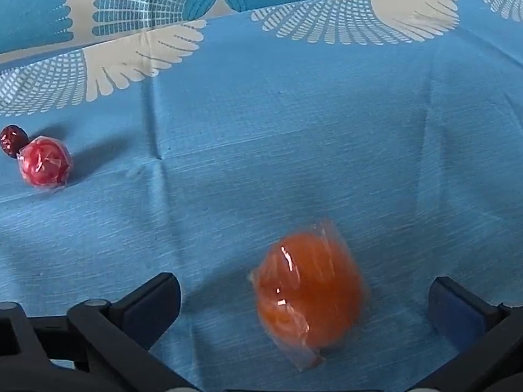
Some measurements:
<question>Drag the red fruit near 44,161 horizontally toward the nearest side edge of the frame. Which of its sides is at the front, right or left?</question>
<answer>left</answer>
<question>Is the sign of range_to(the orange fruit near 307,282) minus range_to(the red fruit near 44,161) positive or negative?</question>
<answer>negative</answer>
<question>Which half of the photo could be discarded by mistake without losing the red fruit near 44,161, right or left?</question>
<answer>right</answer>
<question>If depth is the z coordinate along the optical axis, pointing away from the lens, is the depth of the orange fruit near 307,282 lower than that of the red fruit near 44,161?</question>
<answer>yes</answer>
